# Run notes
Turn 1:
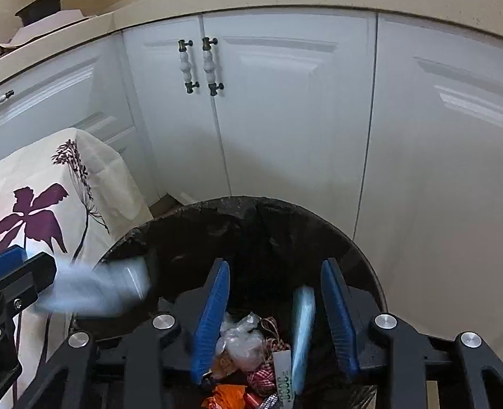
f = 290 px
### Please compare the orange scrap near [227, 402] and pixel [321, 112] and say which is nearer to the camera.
the orange scrap near [227, 402]

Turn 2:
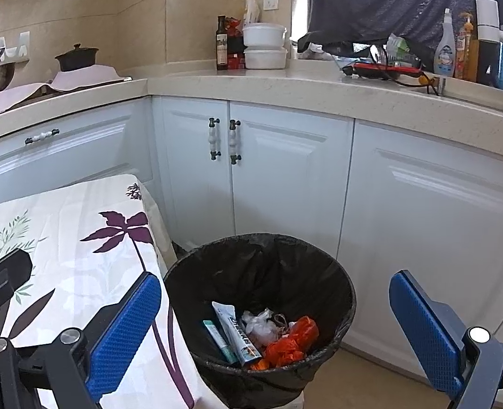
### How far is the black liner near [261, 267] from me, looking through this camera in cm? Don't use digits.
fifty-one centimetres

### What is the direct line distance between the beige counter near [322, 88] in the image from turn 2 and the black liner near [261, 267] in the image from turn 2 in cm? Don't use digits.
thirty-five centimetres

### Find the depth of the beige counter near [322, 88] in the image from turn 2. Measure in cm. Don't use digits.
fifty centimetres

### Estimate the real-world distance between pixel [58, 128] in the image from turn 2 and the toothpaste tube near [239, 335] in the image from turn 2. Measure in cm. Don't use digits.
seventy-seven centimetres

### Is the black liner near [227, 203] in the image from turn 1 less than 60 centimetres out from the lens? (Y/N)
Y

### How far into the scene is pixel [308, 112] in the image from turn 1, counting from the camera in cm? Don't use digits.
forty-three centimetres

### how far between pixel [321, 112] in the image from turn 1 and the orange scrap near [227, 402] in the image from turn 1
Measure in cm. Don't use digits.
forty centimetres

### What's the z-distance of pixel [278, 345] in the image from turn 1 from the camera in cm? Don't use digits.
thirty centimetres

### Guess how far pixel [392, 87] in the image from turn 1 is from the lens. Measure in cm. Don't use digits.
thirty-one centimetres

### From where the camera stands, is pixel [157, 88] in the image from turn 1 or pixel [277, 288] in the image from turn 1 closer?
pixel [277, 288] in the image from turn 1

